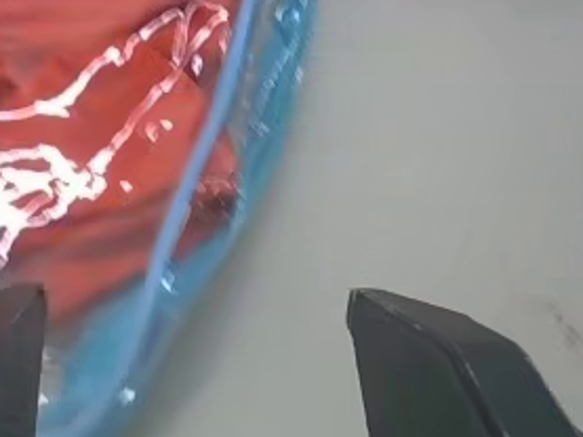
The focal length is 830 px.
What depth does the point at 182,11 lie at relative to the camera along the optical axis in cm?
21.2

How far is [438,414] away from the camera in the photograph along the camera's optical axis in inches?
3.08

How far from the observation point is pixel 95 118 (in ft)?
0.621

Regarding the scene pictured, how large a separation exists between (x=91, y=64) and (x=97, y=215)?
0.141 ft

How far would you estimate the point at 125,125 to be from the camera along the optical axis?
18.9cm

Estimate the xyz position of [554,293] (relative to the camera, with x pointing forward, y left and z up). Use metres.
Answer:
(0.216, -0.063, -0.019)

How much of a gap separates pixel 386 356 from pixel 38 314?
0.038m

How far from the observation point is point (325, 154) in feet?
0.731

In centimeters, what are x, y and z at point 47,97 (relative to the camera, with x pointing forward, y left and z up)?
(19.0, 5.7, 2.9)

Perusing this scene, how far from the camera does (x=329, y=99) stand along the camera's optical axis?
0.769ft

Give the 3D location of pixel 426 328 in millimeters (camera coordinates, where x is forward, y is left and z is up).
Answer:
(81, -12, -11)

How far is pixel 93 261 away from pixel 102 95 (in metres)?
0.044

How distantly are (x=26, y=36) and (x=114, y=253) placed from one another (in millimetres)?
64

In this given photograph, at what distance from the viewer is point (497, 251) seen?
0.718 ft

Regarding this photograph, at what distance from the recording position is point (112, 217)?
0.177 meters

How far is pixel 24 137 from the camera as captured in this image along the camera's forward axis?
0.184 m
